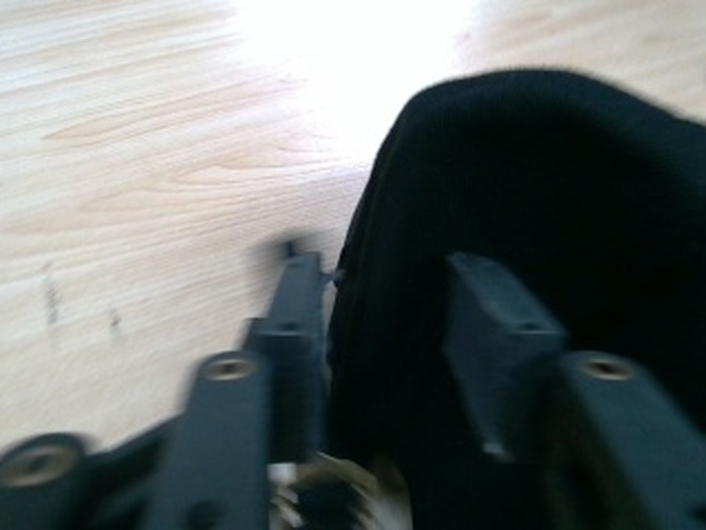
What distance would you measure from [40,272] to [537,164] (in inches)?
7.26

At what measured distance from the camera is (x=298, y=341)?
2.94 inches

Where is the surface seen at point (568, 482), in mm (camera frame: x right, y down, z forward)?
(29, 29, 65)

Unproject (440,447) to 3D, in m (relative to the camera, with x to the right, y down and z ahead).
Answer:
(0.024, 0.050, 0.132)

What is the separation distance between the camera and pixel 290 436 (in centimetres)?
7.6

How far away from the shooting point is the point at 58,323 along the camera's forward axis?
0.570 feet

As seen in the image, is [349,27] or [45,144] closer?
[45,144]

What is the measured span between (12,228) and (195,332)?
9.7cm

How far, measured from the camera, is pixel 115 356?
16.8 centimetres

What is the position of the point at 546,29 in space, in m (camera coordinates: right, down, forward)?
(0.128, -0.156, 0.320)

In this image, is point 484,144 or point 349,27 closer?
point 484,144

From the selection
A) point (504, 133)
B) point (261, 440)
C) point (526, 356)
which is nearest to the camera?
point (261, 440)

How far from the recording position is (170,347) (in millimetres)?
171

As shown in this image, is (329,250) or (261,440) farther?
(329,250)

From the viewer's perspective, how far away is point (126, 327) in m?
0.175

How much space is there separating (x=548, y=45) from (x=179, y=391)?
29.8cm

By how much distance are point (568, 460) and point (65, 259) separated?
0.637 feet

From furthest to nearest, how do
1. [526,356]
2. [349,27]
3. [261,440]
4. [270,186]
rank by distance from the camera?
1. [349,27]
2. [270,186]
3. [526,356]
4. [261,440]

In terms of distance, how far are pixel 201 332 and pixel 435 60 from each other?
21.5cm

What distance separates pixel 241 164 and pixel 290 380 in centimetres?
17.2

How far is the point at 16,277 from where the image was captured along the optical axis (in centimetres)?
18.4

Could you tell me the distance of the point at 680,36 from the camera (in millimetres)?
325

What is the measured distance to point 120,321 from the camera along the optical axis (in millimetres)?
176
